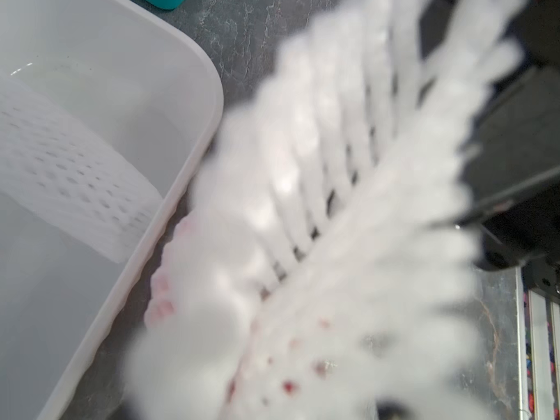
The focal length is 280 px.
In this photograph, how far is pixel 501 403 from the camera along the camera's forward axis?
0.232 m

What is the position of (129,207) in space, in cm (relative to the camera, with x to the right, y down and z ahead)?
(-7.8, -0.1, 14.1)

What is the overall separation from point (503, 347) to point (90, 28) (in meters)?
0.404

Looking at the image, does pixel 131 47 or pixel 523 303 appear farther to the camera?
pixel 523 303

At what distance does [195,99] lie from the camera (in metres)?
0.197

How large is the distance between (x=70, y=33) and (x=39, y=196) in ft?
0.388

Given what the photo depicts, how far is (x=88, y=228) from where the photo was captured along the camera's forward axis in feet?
0.452

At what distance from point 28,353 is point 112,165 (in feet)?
0.351

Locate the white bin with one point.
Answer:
(204, 113)

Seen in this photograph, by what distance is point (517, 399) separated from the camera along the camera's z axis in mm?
238

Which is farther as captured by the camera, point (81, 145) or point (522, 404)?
point (522, 404)

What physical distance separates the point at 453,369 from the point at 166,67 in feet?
1.016

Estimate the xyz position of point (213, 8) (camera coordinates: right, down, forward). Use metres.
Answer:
(-0.067, -0.188, 0.278)

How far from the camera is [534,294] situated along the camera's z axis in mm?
285

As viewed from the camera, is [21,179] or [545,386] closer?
[21,179]

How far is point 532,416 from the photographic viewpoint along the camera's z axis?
0.238m

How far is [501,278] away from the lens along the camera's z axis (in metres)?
0.278

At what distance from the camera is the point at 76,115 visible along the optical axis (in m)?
0.197
